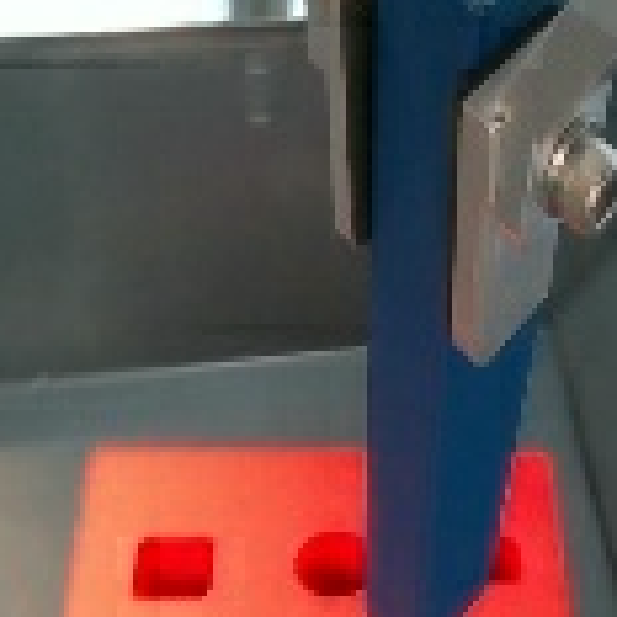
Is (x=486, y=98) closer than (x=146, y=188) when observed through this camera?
Yes

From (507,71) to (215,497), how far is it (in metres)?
0.310

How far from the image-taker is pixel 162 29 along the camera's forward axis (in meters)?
0.429

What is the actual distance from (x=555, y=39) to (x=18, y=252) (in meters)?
0.405

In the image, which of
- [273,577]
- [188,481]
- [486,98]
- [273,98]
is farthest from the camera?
[273,98]

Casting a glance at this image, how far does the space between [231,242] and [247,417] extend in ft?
0.250

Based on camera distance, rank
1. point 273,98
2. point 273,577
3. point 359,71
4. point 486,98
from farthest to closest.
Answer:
point 273,98 → point 273,577 → point 359,71 → point 486,98

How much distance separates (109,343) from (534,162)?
0.405 m

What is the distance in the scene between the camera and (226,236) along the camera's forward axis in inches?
18.66

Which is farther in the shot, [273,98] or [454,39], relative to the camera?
[273,98]

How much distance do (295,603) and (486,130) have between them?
0.932ft

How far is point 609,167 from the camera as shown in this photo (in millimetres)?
115

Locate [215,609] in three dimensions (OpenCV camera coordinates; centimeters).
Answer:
(-4.2, 10.3, 37.5)

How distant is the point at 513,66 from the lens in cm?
11.8

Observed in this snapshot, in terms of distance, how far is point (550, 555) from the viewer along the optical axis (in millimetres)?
383

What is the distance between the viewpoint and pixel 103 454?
1.375 feet

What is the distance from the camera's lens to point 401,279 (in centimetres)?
15.7

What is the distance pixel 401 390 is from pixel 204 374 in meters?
0.339

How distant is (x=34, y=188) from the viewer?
45.6 cm

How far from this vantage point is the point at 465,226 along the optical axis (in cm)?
13.1

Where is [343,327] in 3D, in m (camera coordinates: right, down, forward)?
(0.022, 0.009, 0.504)

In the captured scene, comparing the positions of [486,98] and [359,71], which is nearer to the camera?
[486,98]

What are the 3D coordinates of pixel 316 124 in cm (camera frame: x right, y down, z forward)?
(0.5, -7.2, 45.1)
